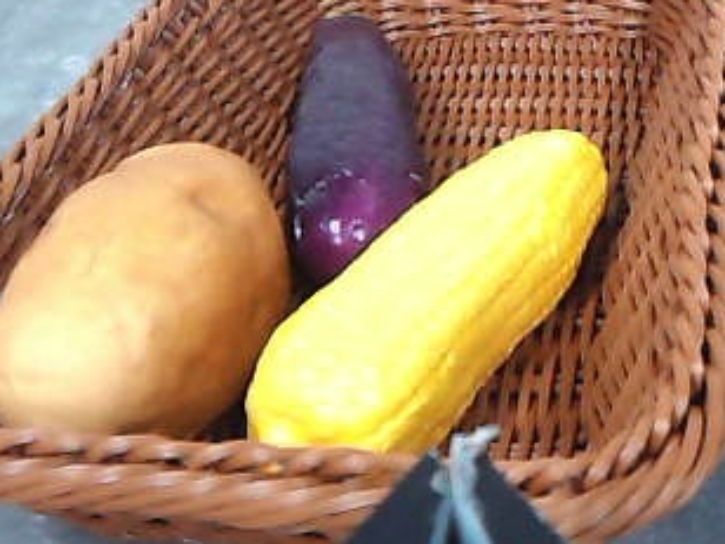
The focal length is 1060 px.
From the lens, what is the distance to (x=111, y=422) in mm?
231

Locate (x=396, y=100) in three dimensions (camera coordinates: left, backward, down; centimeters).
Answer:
(-1.0, -32.1, -5.2)

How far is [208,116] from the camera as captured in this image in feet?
1.180

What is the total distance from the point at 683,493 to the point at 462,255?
0.091 m

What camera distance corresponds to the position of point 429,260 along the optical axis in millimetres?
247

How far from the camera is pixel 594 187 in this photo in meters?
0.284

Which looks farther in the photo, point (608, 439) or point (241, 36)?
point (241, 36)

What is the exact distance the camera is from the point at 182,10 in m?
0.362

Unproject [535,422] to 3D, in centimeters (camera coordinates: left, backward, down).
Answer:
(-4.3, -25.8, 3.7)

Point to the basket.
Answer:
(634, 180)

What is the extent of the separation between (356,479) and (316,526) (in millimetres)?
11

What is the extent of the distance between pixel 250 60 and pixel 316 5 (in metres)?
0.050

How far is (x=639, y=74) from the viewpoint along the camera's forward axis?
0.371m

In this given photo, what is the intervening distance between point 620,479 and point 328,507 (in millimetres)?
50

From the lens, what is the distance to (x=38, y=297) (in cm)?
23.9

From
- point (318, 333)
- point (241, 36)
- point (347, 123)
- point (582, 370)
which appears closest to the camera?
point (318, 333)

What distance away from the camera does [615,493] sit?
0.566ft

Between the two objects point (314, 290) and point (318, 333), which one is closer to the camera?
point (318, 333)
